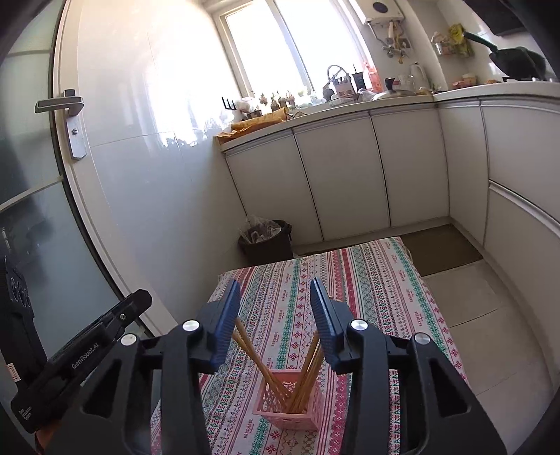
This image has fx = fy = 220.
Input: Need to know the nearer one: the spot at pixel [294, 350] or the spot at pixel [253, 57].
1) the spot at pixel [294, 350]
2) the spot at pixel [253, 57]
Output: 1) the spot at pixel [294, 350]
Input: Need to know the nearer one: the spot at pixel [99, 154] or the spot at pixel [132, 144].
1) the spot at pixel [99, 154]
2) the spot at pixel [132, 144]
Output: 1) the spot at pixel [99, 154]
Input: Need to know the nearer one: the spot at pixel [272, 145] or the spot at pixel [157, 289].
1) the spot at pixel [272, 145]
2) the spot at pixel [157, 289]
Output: 2) the spot at pixel [157, 289]
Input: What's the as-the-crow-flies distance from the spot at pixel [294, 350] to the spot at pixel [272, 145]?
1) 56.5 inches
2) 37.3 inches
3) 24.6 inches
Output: 2) 37.3 inches
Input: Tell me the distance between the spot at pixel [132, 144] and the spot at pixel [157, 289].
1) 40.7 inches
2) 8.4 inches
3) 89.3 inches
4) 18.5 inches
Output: 4) 18.5 inches
